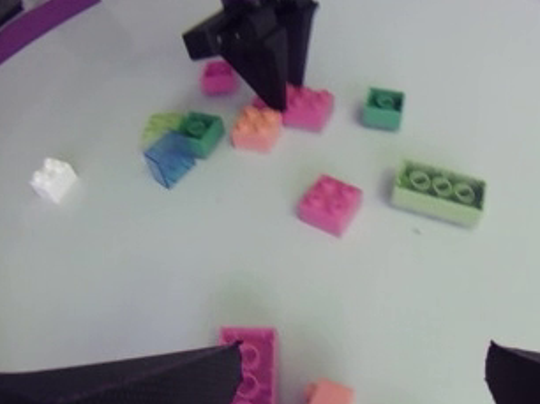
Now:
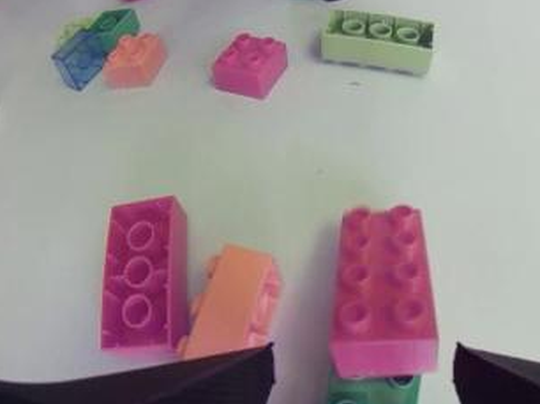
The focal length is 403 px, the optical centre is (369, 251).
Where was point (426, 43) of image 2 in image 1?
[478, 202]
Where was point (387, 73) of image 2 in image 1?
[442, 222]
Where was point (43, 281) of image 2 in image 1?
hidden
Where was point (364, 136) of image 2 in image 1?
[420, 283]
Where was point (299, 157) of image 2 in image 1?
[369, 297]
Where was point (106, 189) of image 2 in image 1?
[205, 298]
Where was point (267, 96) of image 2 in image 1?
[343, 235]
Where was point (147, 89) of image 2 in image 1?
[236, 205]
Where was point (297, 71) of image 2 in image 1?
[368, 212]
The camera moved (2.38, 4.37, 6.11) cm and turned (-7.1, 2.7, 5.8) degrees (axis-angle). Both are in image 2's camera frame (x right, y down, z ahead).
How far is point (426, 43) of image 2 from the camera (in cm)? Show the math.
Same point in image 1: (478, 202)
Lens distortion: too large to triangulate
Depth: about 21.2 cm
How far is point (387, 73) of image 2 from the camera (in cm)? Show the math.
Same point in image 1: (442, 222)
Lens distortion: too large to triangulate
Depth: about 21.9 cm
